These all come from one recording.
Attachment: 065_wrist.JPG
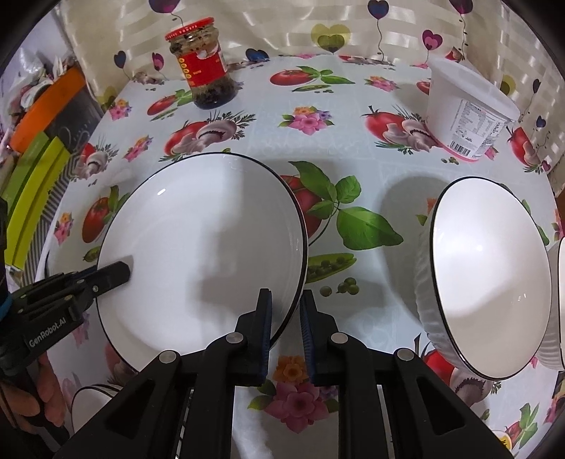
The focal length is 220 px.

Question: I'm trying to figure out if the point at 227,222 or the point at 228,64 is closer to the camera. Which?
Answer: point at 227,222

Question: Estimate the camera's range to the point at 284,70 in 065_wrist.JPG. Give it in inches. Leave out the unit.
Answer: 11.3

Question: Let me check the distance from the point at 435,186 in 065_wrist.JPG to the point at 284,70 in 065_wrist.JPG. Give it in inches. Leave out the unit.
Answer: 12.0

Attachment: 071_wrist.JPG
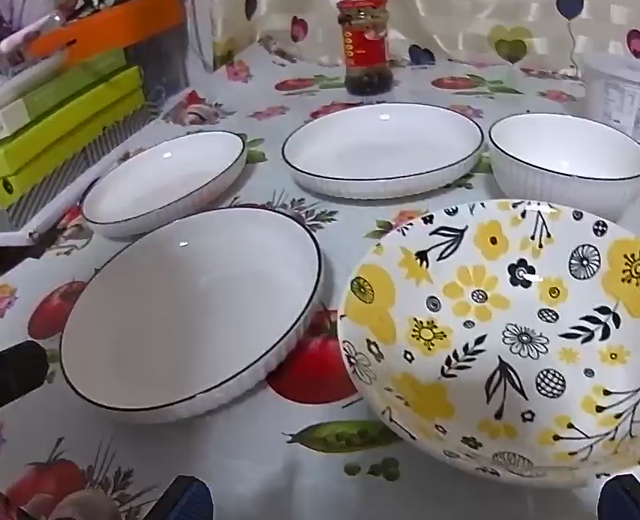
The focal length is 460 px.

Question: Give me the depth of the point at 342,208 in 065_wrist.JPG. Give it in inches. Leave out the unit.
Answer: 6.4

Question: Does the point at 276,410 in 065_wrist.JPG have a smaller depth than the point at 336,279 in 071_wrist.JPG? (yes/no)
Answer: Yes

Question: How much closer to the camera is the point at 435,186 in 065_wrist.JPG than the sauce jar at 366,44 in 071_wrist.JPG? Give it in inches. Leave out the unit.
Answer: 15.5

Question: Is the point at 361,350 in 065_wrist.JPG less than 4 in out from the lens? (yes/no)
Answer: Yes

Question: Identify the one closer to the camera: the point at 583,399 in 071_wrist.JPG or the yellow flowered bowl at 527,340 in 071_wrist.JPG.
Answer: point at 583,399 in 071_wrist.JPG

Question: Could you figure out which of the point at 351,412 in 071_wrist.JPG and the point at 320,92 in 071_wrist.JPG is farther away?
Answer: point at 320,92 in 071_wrist.JPG

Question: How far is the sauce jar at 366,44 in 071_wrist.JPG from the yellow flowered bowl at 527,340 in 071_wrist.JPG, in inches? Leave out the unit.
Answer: 18.5

